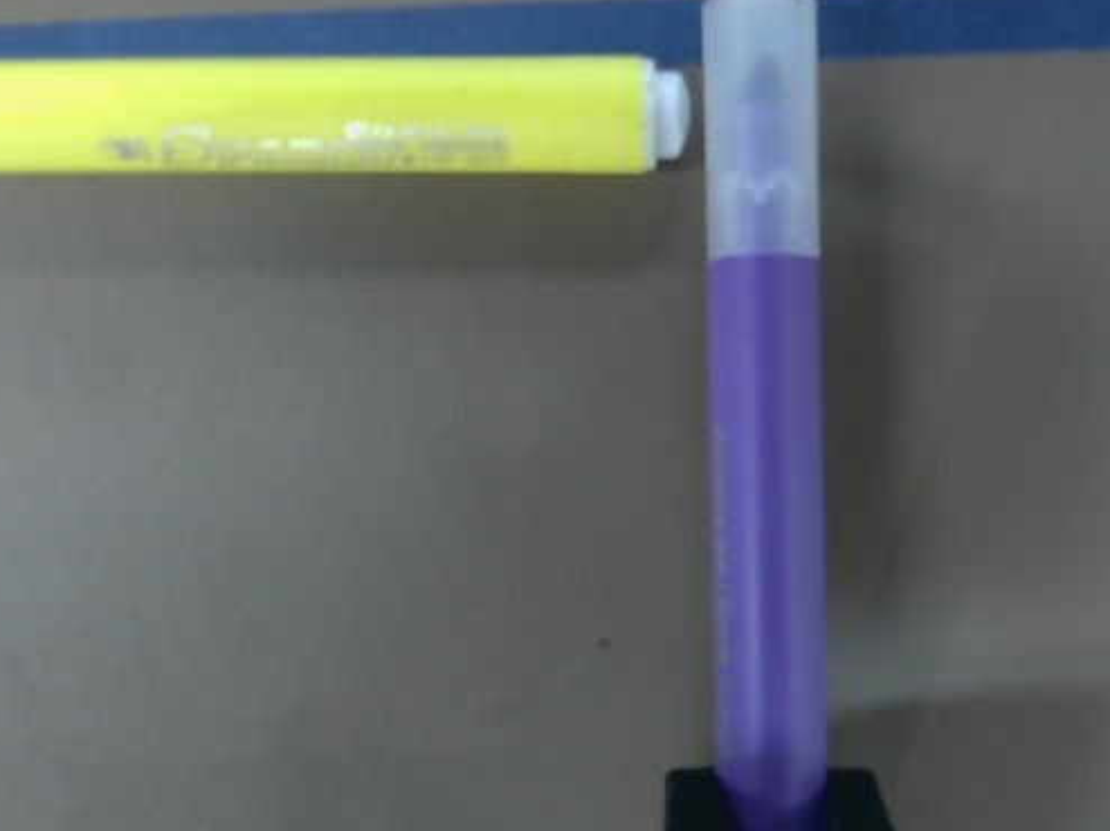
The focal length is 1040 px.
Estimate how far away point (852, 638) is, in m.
0.176
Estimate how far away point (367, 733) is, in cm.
17.9
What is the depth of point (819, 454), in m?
0.147
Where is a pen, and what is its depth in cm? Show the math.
Pixel: (760, 21)
Edge pixels: (714, 472), (822, 470)
Size in pixels = sqrt((822 - 714)**2 + (472 - 470)**2) = 108 px
Real size ~ 1.5 cm
Depth = focal length * real size / size in pixels = 1040 * 1.5 / 108 = 14.4 cm
